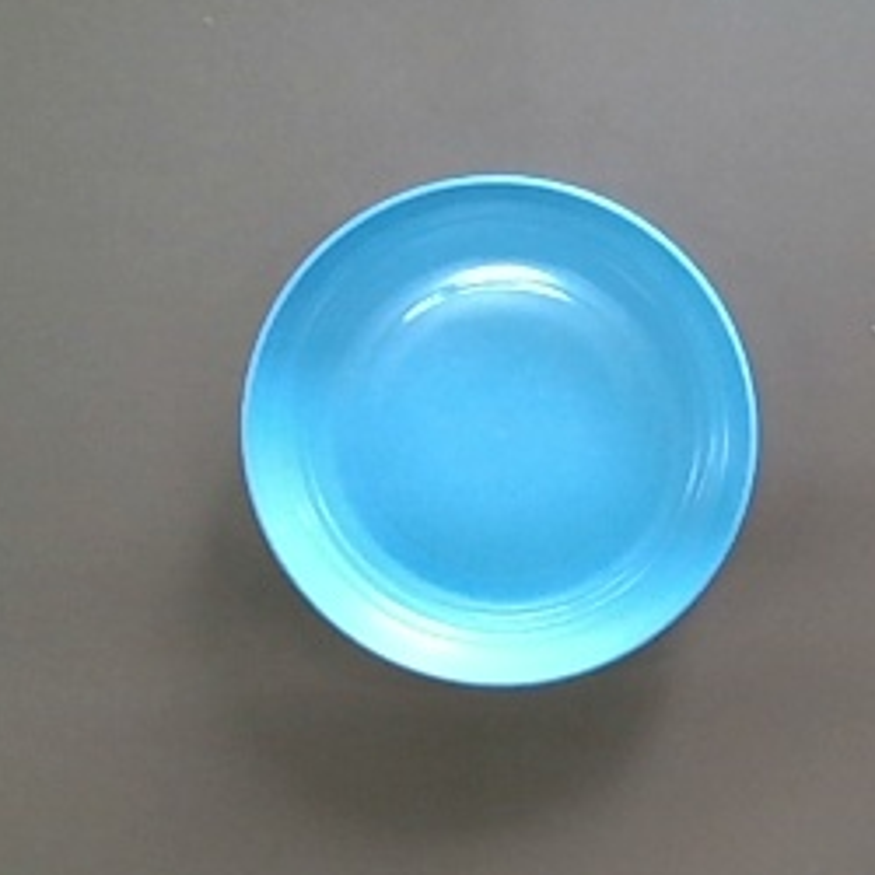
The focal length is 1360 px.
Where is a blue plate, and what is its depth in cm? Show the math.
Position in the image: (495, 397)
Endpoints: (243, 430), (757, 430)
Span in pixels = 757 - 243 = 514 px
Actual span ≈ 19.7 cm
Depth = focal length · actual span / span in pixels = 1360 · 19.7 / 514 = 52.1 cm
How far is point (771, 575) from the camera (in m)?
0.552
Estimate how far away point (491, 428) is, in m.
0.539
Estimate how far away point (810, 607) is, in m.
0.554
